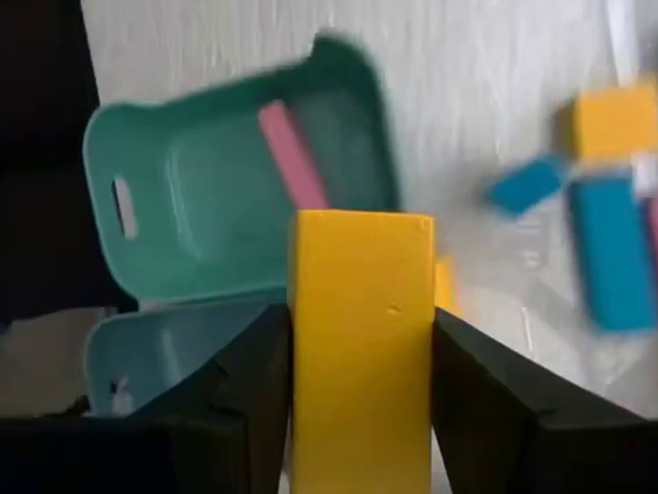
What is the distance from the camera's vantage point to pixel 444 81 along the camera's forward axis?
234 mm

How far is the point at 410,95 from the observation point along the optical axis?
0.787ft

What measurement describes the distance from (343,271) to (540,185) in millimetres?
102

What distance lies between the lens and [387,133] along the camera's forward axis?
234 mm

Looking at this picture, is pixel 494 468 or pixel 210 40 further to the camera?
pixel 210 40

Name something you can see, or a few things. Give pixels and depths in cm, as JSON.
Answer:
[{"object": "teal tray", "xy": [196, 192], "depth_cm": 27.9}, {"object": "yellow block", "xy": [359, 342], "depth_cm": 9.0}]

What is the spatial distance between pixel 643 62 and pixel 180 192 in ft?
0.835

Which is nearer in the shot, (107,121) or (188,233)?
(107,121)

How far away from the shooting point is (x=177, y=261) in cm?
26.6

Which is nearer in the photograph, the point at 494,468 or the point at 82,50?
the point at 494,468

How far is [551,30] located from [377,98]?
0.090 metres

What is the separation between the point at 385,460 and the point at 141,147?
0.219 m

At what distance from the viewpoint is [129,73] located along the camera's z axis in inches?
11.28

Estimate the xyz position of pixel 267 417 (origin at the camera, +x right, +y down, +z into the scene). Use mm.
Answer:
(-10, 27, 70)

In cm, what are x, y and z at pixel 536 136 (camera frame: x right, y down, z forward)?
(10.4, -5.5, 22.5)

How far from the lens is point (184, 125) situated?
0.841ft

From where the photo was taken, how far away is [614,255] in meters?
0.208

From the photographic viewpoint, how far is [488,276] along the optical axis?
0.239 m
